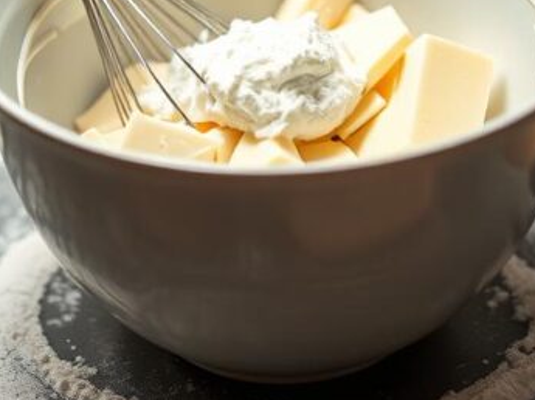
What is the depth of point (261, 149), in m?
0.72
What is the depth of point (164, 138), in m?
0.71
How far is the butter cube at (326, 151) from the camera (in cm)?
76.1
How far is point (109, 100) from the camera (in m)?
0.82
